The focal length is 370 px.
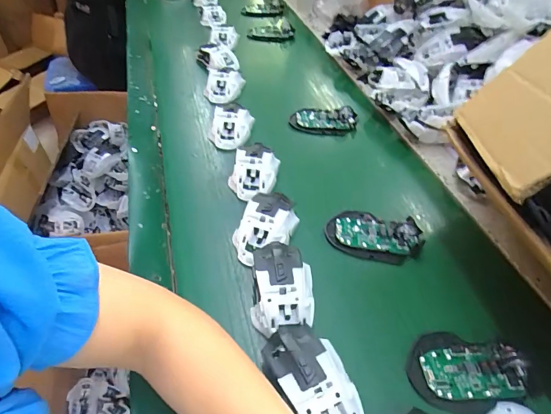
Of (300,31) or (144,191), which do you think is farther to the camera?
(300,31)

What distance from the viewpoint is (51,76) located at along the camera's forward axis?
4.662 ft

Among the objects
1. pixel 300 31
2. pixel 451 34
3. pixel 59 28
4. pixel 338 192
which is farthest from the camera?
pixel 59 28

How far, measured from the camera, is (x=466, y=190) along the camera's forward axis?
55.8 centimetres

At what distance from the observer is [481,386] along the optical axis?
1.203 feet

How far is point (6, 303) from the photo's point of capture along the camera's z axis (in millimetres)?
193

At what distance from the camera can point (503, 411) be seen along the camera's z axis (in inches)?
13.79

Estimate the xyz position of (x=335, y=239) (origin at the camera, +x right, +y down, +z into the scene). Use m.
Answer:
(0.076, 0.041, 0.481)

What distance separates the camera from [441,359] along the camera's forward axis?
1.258 ft

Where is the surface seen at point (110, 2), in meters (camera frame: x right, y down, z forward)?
(-0.513, -0.635, 1.104)

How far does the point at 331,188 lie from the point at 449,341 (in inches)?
18.82

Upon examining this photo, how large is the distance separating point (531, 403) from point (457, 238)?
0.248 meters

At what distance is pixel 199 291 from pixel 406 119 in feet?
1.385

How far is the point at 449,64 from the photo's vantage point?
0.663 meters

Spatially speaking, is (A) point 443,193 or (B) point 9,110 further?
(B) point 9,110

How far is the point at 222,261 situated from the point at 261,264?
2.63 inches

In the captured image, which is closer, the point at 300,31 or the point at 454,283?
the point at 454,283

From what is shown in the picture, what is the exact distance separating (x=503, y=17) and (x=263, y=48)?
500mm

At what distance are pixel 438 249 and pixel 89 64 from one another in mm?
1307

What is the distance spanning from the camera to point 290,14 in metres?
1.011

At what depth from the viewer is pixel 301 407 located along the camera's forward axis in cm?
32.0

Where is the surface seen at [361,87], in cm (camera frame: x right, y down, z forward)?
(16.0, -22.5, 70.7)

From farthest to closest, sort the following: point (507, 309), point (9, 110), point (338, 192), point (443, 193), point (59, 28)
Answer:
point (59, 28) > point (9, 110) > point (338, 192) > point (443, 193) > point (507, 309)
